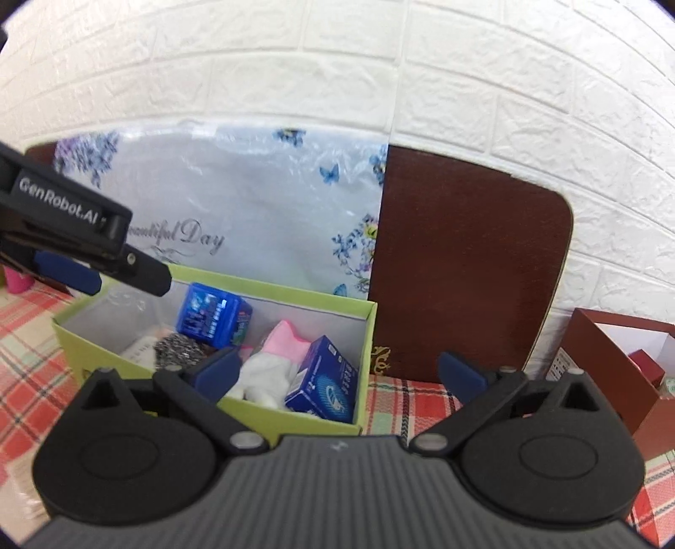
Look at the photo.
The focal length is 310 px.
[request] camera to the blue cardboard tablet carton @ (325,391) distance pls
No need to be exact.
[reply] 24cm
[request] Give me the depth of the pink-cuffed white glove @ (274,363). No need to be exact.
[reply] 26cm
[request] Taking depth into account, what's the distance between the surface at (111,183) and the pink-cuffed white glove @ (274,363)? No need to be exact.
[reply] 30cm
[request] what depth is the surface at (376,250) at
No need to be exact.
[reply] 30cm
